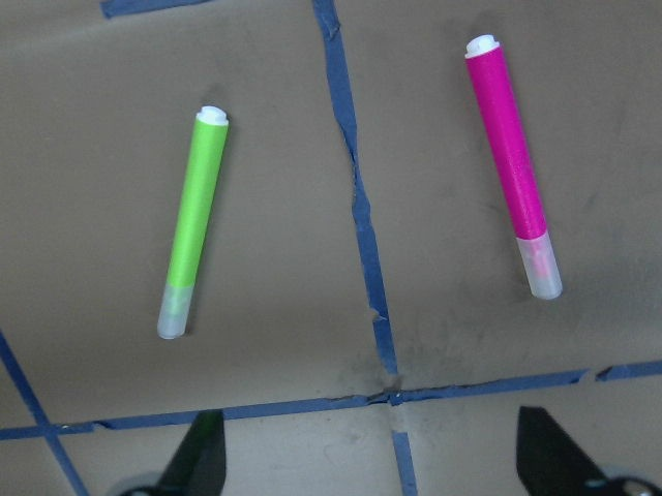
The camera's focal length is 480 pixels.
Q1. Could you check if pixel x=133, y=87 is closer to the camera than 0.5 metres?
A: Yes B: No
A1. A

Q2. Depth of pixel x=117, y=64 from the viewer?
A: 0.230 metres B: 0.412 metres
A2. A

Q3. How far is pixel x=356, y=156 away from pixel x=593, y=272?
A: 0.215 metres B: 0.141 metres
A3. B

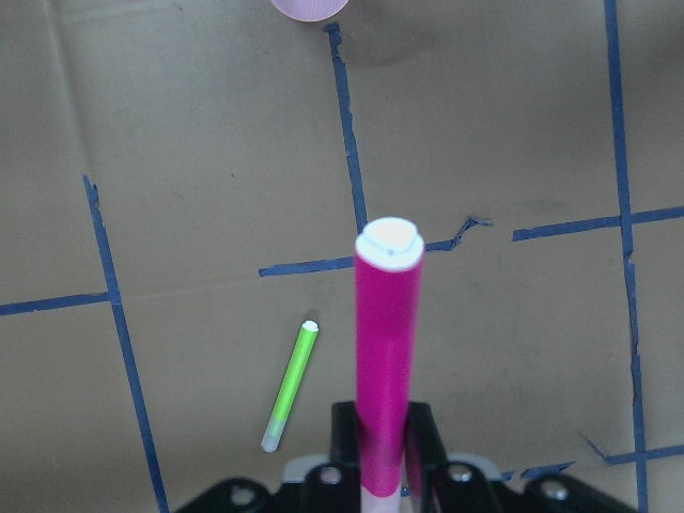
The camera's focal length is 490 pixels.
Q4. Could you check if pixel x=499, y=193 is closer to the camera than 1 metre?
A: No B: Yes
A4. B

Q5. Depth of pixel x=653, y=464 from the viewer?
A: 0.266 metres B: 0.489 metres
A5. B

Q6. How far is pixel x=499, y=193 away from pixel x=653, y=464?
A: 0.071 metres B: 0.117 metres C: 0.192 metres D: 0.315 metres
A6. D

